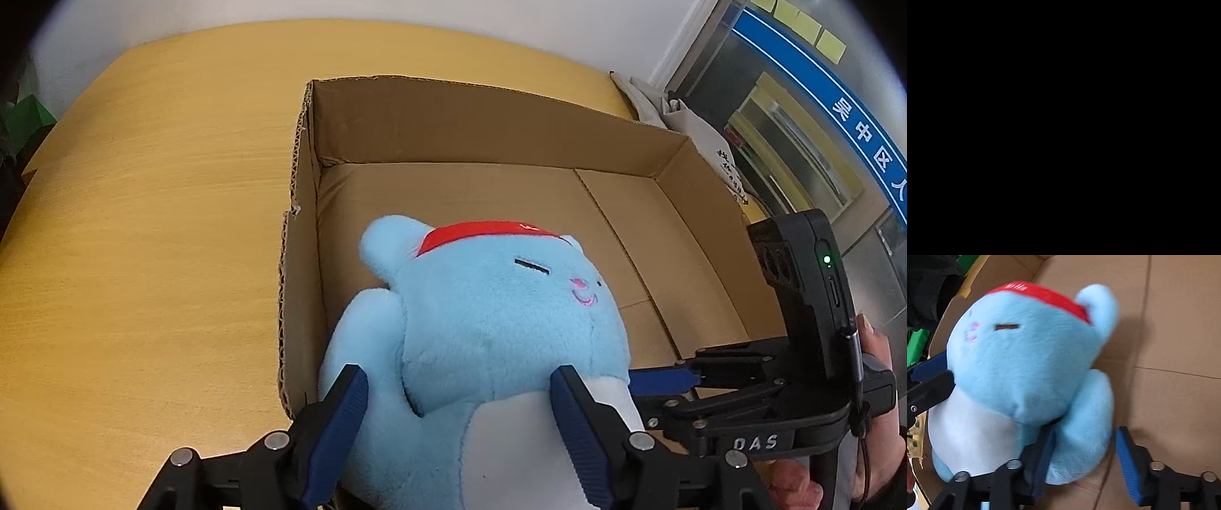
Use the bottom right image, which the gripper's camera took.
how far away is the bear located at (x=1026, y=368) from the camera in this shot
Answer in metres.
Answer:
Approx. 0.110 metres.
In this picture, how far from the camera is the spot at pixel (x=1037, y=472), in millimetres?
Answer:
Approx. 77 millimetres.
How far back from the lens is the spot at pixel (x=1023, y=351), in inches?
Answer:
Approx. 4.3 inches.
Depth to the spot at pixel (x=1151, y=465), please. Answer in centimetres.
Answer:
Approx. 7.2 centimetres.
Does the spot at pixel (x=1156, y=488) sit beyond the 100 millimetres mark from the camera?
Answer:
No.
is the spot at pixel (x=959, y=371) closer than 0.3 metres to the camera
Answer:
Yes.
